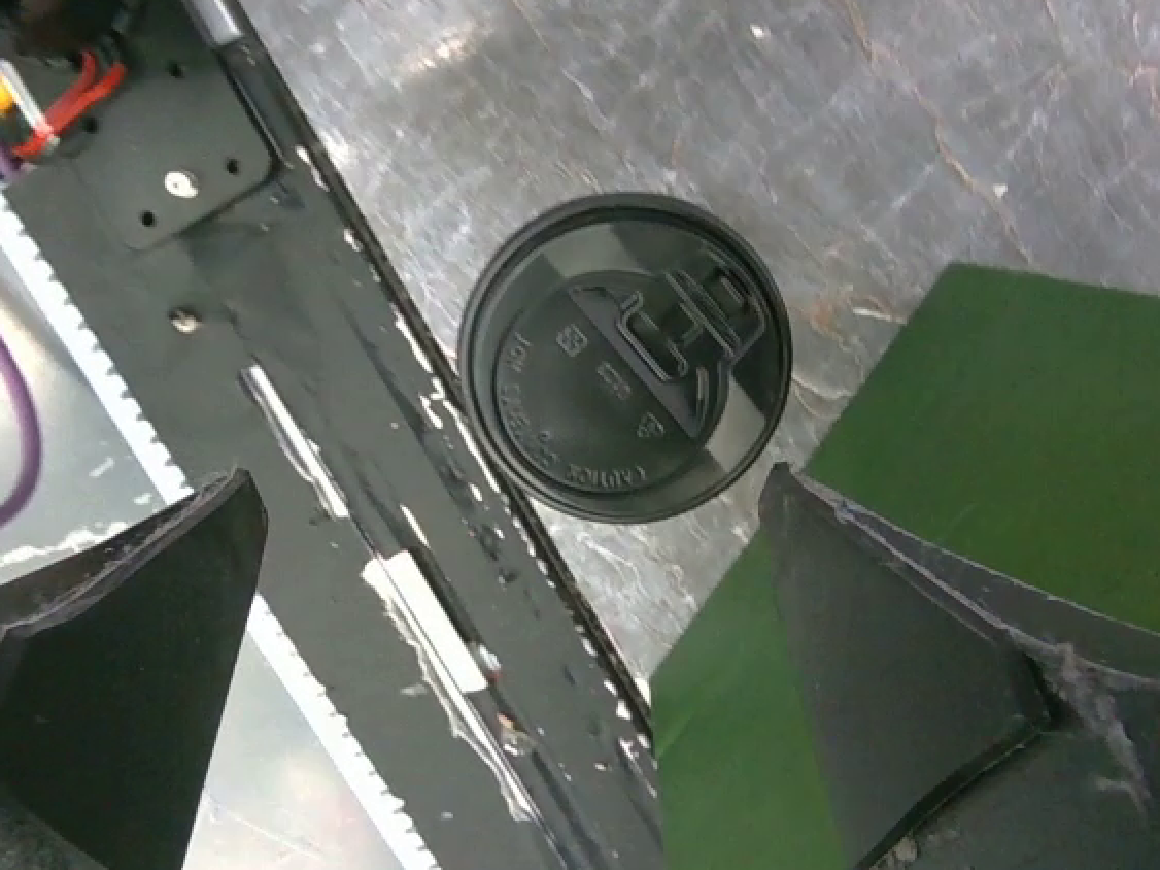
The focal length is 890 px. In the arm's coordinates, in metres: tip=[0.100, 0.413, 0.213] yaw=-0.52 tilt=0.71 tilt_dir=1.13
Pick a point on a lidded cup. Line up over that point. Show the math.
Lidded cup: pixel (627, 355)
Spot straight below the gripper: (534, 396)
Gap right in the image: about 0.024 m
Gap up in the image: about 0.011 m
Image right, in the arm's axes = (cos(yaw), sin(yaw)) = (cos(-0.52), sin(-0.52)) = (0.868, -0.497)
Image up, in the arm's axes = (-sin(yaw), cos(yaw)) = (0.497, 0.868)
Move = gap right * image right + gap up * image up = 0.024 * (0.868, -0.497) + 0.011 * (0.497, 0.868) = (0.026, -0.002) m
Goal = tip + move = (0.100, 0.413) + (0.026, -0.002) = (0.126, 0.411) m
Length of the move = sqrt(0.026^2 + (-0.002)^2) = 0.026 m
Lined up to begin with (within 0.02 m)? 0.026 >= 0.02, so no
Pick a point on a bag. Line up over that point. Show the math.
Bag: pixel (1134, 450)
Spot straight below the gripper: (534, 396)
Gap right in the image: about 0.126 m
Gap up in the image: about -0.001 m
Image right, in the arm's axes = (cos(yaw), sin(yaw)) = (cos(-0.52), sin(-0.52)) = (0.868, -0.497)
Image up, in the arm's axes = (-sin(yaw), cos(yaw)) = (0.497, 0.868)
Move = gap right * image right + gap up * image up = 0.126 * (0.868, -0.497) + (-0.001) * (0.497, 0.868) = (0.109, -0.063) m
Goal = tip + move = (0.100, 0.413) + (0.109, -0.063) = (0.209, 0.350) m
Length of the move = sqrt(0.109^2 + (-0.063)^2) = 0.126 m
Lined up to begin with (within 0.02 m)? 0.126 >= 0.02, so no
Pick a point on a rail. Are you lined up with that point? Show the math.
Rail: pixel (330, 450)
Spot straight below the gripper: (534, 396)
Gap right in the image: about -0.089 m
Gap up in the image: about -0.045 m
Image right, in the arm's axes = (cos(yaw), sin(yaw)) = (cos(-0.52), sin(-0.52)) = (0.868, -0.497)
Image up, in the arm's axes = (-sin(yaw), cos(yaw)) = (0.497, 0.868)
Move = gap right * image right + gap up * image up = -0.089 * (0.868, -0.497) + (-0.045) * (0.497, 0.868) = (-0.100, 0.005) m
Goal = tip + move = (0.100, 0.413) + (-0.100, 0.005) = (0.000, 0.418) m
Length of the move = sqrt((-0.100)^2 + 0.005^2) = 0.100 m
Lined up (within 0.02 m)? 0.100 >= 0.02, so no
